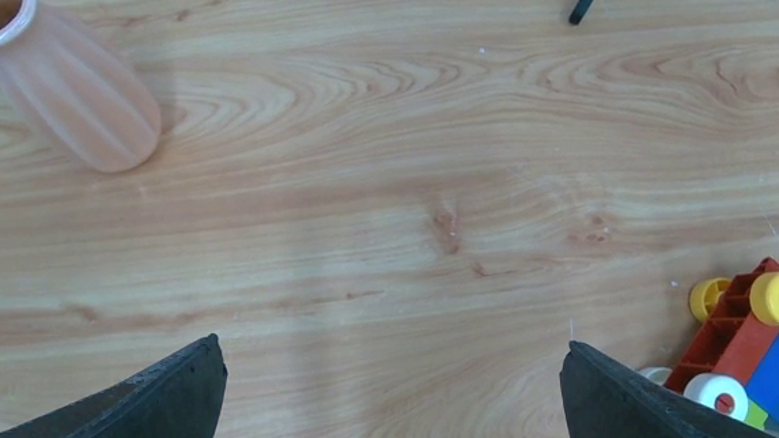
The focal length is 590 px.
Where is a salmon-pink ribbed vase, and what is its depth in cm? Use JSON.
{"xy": [76, 93], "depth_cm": 26.3}
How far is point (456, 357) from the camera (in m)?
0.335
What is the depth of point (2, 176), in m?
0.341
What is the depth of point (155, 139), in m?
0.333
